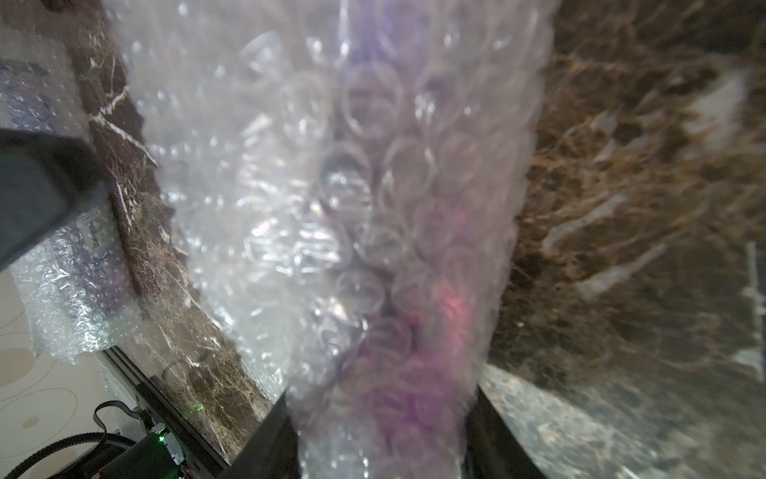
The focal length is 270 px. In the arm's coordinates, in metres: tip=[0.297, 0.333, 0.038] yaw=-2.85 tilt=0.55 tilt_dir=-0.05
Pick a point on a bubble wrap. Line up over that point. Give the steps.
Bubble wrap: at (70, 275)
Spot straight below the gripper: (416, 343)
Gap right in the image ≈ -0.310 m
Gap up in the image ≈ -0.022 m, ignoring height (the point only appears above the landing spot because of the viewpoint)
Image right, in the arm's axes = (cos(yaw), sin(yaw)) = (cos(-2.85), sin(-2.85)) = (-0.958, -0.287)
Image up, in the arm's axes = (-sin(yaw), cos(yaw)) = (0.287, -0.958)
Move = gap right × image right + gap up × image up = -0.310 × (-0.958, -0.287) + (-0.022) × (0.287, -0.958) = (0.291, 0.110) m
Goal = tip + move = (0.297, 0.333) + (0.291, 0.110) = (0.588, 0.443) m
Length of the move = √(0.291² + 0.110²) = 0.311 m
Lined up before the move (within 0.02 m)? 0.311 ≥ 0.02, so no
